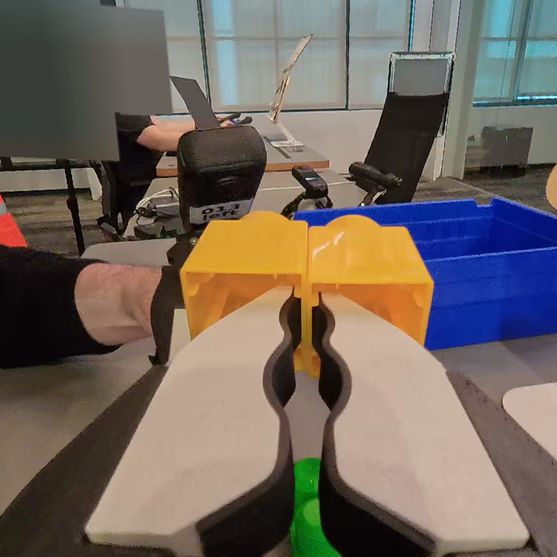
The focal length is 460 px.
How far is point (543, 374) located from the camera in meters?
0.40

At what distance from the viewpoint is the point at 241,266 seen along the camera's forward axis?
125 millimetres

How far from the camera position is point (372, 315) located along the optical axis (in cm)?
11.1

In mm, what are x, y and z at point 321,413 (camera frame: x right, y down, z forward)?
(37, 113, 366)

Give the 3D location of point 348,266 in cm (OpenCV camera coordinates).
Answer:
(2.0, -0.2, 12.4)

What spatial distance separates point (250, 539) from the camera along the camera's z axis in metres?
0.07

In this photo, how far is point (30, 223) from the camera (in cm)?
410.9

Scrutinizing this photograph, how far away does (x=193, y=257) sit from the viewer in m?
0.13

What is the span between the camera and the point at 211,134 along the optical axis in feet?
0.79

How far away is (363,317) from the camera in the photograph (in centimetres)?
11.1

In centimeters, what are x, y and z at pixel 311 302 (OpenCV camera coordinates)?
(1.0, 0.7, 12.4)

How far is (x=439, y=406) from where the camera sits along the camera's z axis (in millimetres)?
83

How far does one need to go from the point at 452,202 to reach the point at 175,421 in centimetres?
59.6
